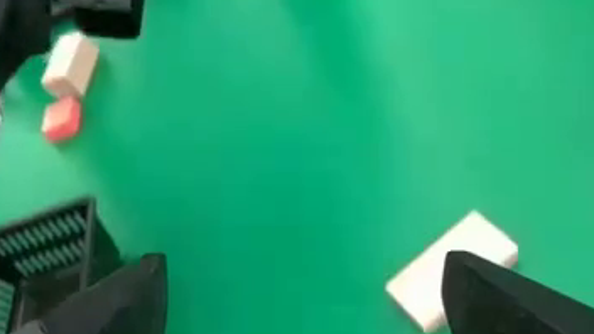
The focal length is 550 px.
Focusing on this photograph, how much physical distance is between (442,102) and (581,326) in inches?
11.45

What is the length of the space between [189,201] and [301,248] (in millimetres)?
97

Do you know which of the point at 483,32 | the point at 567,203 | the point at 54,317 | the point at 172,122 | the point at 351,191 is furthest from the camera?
the point at 172,122

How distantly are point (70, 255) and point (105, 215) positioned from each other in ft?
0.154

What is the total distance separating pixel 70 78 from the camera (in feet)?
1.576

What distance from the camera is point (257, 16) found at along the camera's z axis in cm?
47.2

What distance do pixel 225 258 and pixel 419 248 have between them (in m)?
0.120

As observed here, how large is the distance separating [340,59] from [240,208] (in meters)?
0.134

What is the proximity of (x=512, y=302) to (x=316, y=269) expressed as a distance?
9.34 inches

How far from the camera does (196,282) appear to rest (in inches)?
13.36

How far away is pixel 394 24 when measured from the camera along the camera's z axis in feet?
1.337

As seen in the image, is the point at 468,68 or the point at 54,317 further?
the point at 468,68

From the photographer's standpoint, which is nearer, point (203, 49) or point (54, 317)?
point (54, 317)

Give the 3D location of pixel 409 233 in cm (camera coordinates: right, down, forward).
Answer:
(6.2, 3.7, 31.0)

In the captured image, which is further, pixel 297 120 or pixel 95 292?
pixel 297 120

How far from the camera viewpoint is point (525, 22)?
366 millimetres

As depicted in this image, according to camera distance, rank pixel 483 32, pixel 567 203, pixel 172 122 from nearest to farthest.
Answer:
pixel 567 203
pixel 483 32
pixel 172 122

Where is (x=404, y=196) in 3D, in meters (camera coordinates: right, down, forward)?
(0.062, 0.017, 0.324)

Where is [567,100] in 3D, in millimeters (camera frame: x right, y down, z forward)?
(153, -38, 324)

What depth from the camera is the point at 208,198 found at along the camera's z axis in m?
0.375

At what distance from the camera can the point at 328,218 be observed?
1.095 ft

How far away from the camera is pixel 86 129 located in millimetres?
470

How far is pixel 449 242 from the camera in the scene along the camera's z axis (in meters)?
0.285
